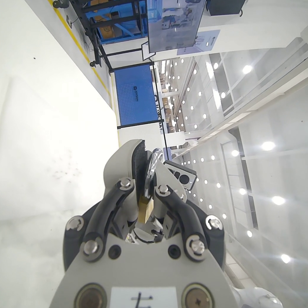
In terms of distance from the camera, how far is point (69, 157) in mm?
313

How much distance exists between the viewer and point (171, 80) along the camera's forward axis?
7.244 m

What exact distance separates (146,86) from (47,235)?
149.10 inches

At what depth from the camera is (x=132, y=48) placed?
9.972 ft

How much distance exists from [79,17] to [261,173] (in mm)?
6513

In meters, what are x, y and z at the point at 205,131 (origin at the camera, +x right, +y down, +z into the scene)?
(2.517, -1.111, 7.028)

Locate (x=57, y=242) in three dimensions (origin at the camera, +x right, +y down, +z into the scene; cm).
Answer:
(-18.2, 16.8, 24.8)

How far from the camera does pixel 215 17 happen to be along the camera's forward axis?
269.4 cm

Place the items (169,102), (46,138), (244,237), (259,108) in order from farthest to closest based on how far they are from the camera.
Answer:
(169,102) > (244,237) > (259,108) > (46,138)

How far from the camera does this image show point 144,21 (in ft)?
7.584

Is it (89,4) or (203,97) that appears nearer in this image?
(89,4)

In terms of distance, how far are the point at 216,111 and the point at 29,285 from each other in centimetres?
697.8

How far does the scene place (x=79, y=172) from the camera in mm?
351

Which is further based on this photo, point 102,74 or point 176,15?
point 102,74

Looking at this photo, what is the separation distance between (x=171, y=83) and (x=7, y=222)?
809.1 cm

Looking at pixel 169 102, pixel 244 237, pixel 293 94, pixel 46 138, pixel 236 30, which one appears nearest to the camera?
pixel 46 138

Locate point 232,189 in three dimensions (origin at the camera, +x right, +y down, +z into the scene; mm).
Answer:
(3533, 1582, 6432)

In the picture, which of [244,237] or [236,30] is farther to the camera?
[244,237]

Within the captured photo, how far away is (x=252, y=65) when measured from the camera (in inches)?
178.45

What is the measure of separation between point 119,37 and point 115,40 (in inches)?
4.20

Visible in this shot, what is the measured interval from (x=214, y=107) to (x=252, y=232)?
550.9 centimetres

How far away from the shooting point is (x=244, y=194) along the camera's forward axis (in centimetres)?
586.2

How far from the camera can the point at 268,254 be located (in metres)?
5.157
